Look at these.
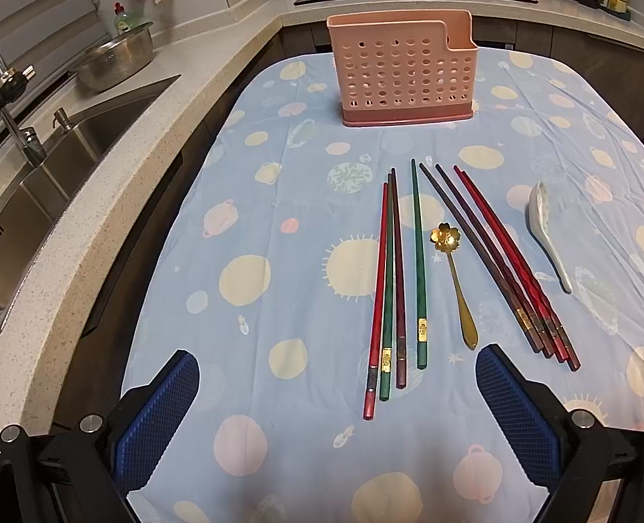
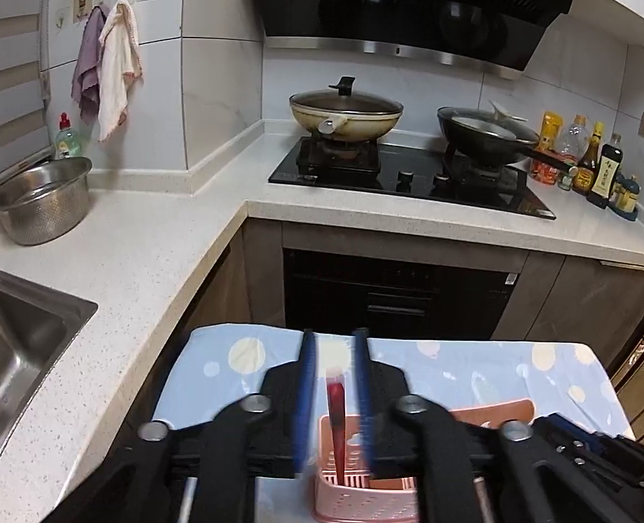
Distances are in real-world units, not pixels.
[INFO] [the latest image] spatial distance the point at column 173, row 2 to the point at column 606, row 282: 1.280 m
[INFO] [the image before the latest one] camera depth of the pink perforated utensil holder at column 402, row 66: 0.353 m
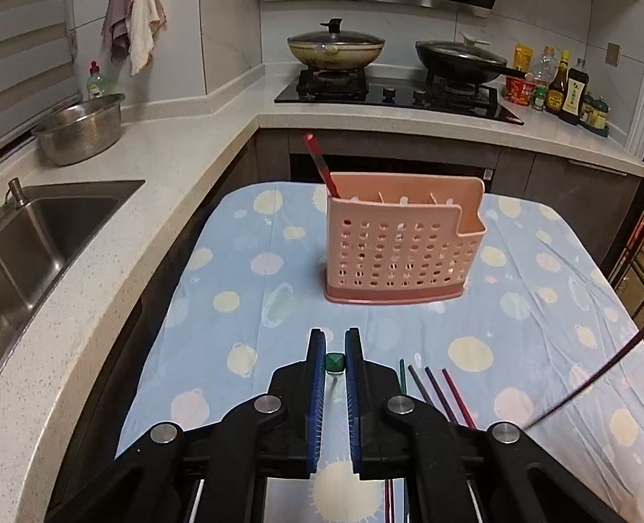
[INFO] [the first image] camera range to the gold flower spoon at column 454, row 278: 0.276 m
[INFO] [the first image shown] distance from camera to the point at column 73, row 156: 0.644 m
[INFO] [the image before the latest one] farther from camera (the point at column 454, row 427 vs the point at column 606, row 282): the point at column 606, row 282
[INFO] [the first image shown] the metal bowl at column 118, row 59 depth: 0.650 m
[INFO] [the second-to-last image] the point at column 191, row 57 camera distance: 0.596 m
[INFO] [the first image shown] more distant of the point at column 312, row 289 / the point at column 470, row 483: the point at column 312, row 289
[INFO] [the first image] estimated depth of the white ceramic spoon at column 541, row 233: 0.274 m
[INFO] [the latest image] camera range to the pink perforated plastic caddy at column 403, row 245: 0.355 m
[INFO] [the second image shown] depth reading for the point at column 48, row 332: 0.365 m
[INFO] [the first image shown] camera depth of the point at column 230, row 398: 0.248 m
